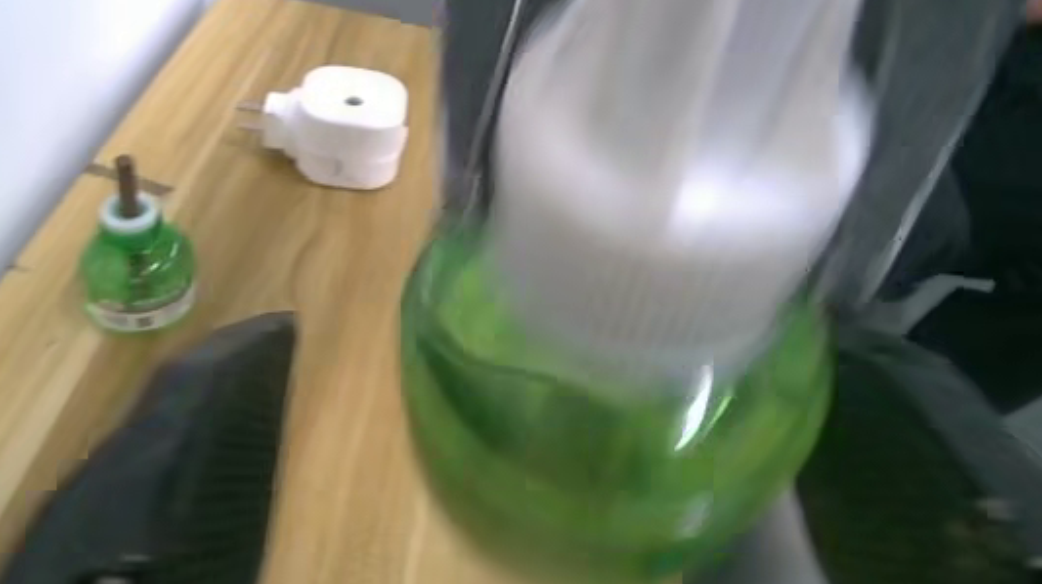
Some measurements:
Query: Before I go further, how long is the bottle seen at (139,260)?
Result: 5.7 centimeters
